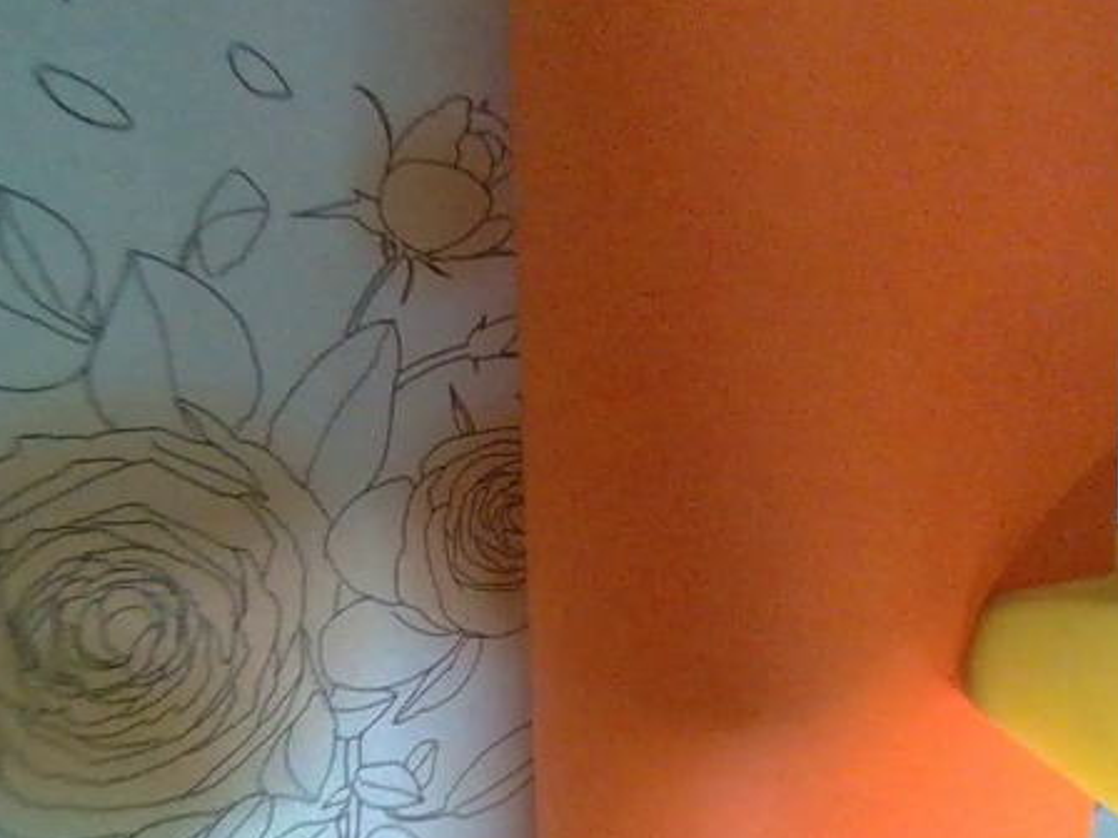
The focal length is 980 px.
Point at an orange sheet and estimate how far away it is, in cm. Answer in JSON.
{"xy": [827, 180], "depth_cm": 10.3}
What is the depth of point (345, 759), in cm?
11.1
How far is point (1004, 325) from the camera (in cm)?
11.5
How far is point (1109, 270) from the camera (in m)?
0.119
